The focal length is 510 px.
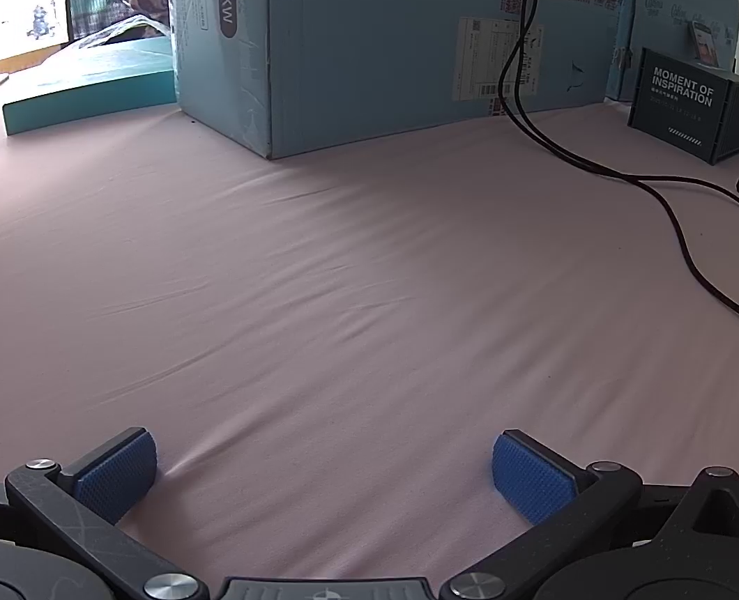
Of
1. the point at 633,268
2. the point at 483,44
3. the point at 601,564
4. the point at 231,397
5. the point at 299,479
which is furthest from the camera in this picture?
the point at 483,44

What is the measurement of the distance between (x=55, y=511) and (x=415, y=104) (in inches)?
15.47

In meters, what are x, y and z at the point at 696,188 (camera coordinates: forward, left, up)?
(0.382, -0.286, 0.097)

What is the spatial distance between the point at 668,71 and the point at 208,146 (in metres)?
0.474

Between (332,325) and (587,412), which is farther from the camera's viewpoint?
(332,325)

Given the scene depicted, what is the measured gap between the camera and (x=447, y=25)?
37.7cm

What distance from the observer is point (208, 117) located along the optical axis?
0.387m

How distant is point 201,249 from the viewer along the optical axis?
0.807ft

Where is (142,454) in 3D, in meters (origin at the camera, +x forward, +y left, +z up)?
(0.130, 0.062, -0.043)

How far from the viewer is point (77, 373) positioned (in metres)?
0.172

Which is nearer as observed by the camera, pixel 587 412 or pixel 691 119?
pixel 587 412

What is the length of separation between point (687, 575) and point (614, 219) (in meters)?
0.296

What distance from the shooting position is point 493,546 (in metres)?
0.132

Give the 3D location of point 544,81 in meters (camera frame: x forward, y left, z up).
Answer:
(0.491, -0.186, 0.228)

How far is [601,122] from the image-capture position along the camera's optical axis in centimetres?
50.5

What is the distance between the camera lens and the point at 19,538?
7.1cm

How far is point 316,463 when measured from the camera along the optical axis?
15.2 centimetres

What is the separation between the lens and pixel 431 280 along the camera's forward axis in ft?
0.775

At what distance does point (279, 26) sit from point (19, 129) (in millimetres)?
314

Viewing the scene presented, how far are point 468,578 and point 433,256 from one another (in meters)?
0.203

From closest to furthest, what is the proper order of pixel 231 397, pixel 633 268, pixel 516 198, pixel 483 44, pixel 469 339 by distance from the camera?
1. pixel 231 397
2. pixel 469 339
3. pixel 633 268
4. pixel 516 198
5. pixel 483 44

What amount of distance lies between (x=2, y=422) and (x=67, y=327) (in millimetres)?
55

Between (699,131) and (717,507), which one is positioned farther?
(699,131)
